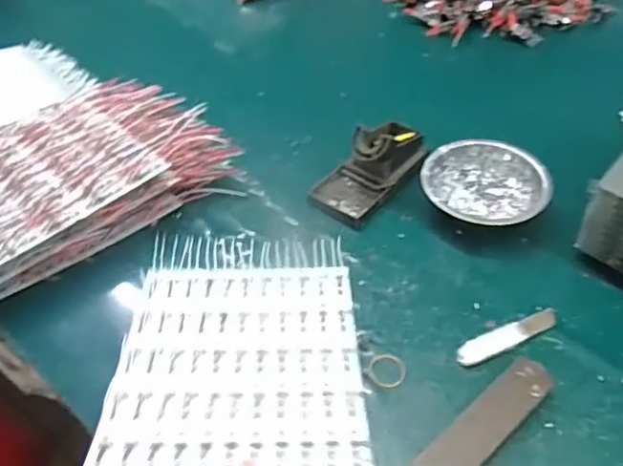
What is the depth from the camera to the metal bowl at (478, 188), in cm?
63.8
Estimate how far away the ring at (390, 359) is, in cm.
50.3
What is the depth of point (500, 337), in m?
0.52
